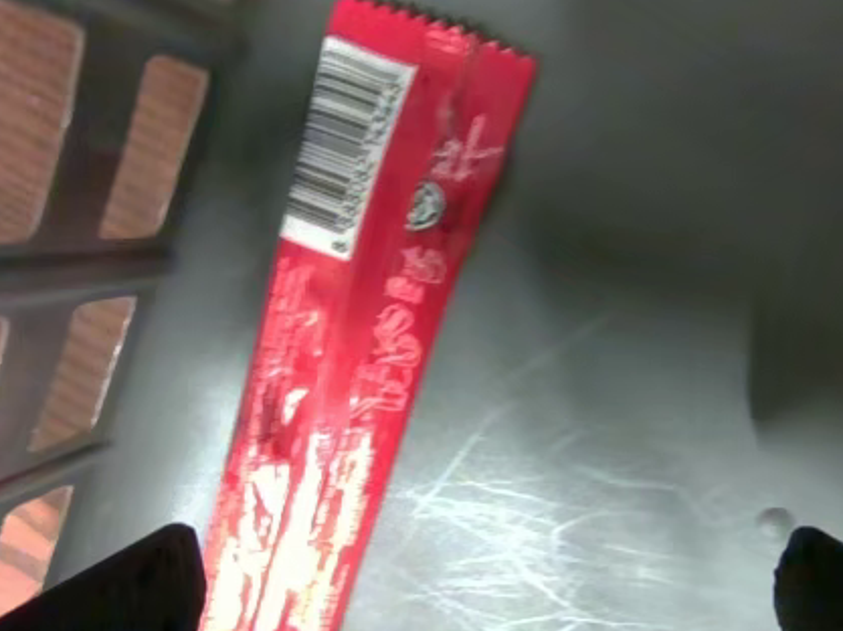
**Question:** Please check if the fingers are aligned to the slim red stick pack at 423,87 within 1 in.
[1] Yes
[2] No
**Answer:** 2

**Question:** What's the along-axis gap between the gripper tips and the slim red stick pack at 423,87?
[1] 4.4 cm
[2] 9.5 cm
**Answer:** 1

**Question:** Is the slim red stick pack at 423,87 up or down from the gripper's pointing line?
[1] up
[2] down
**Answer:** 1

